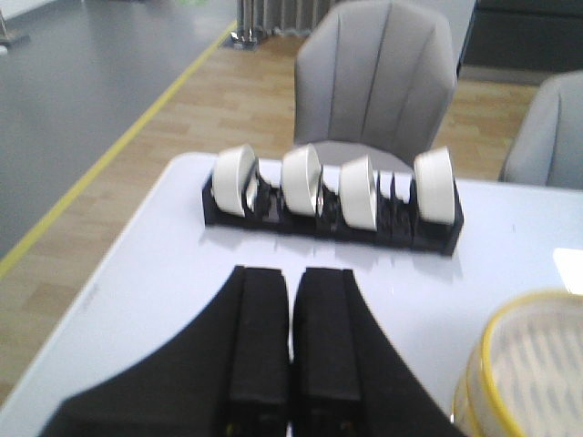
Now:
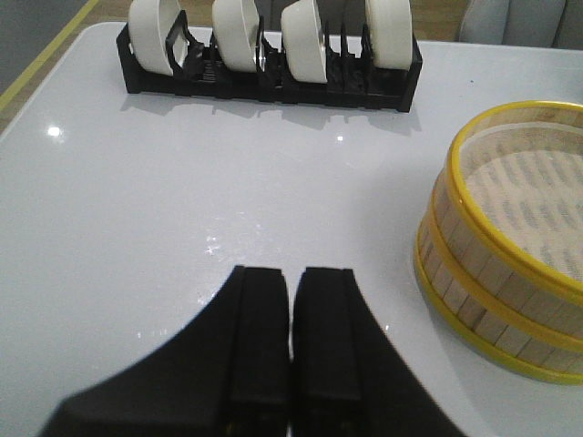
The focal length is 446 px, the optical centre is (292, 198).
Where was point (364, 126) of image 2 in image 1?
[409, 269]
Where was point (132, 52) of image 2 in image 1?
[212, 196]
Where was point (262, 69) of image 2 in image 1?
[320, 214]
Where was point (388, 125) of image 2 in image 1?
[431, 271]
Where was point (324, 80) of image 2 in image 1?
[374, 228]
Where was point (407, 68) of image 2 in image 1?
[450, 224]
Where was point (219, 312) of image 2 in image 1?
on the gripper
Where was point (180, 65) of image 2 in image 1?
[251, 208]
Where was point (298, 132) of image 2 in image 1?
hidden
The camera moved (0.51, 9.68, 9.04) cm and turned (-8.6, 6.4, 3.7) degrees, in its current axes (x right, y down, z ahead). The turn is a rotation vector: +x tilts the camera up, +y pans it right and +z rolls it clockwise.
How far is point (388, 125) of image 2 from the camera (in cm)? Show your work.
Match in image 1: (431, 271)
Lens distortion: small
With the camera's turn undone = (431, 271) rotated by (8.6, -6.4, -3.7) degrees = (379, 195)
Disparity in y = 195 - 125 = 70 px
Pixels from centre = 195 - 198 = -3 px
Depth = (focal length × move down - pixels from centre × move ahead) / disparity = (446 × 9.68 - (-3) × 9.04) / 70 = (4317.28 - (-27.12)) / 70 = 4344.4 / 70 = 62.1 cm
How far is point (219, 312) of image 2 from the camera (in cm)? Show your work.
Match in image 1: it moves with the camera, so can't triangulate
Estimated depth ≈ 9.1 cm
